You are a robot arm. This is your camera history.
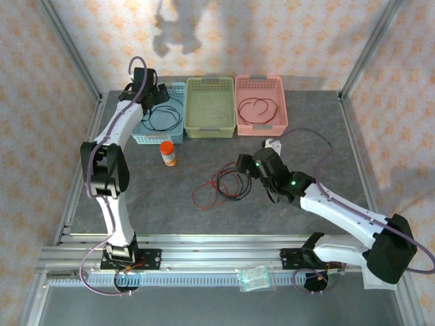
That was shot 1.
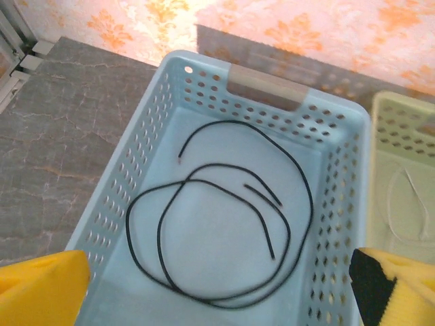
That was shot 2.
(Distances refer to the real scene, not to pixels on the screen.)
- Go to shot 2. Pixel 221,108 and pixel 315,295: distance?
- About 214 millimeters.
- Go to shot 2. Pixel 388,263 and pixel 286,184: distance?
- Roughly 233 millimeters in a straight line.
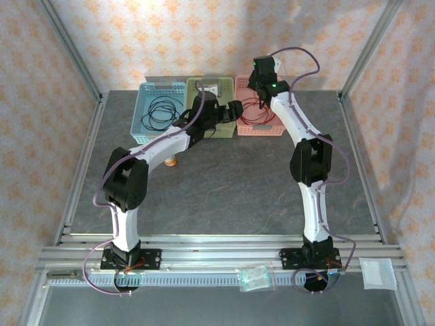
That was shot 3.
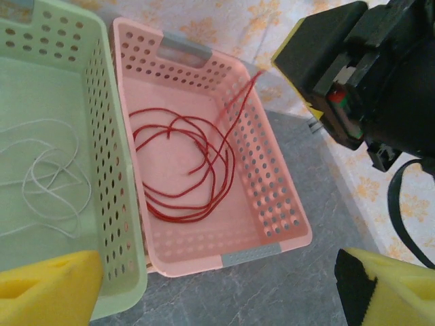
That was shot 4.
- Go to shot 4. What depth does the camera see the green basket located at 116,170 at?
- It's about 237 millimeters away.
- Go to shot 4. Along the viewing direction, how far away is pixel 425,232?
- 515 millimeters.
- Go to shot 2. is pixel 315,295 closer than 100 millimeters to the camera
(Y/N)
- N
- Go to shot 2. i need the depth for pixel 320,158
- About 323 millimeters from the camera.
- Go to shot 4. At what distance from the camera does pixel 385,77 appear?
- That's 127 millimeters.
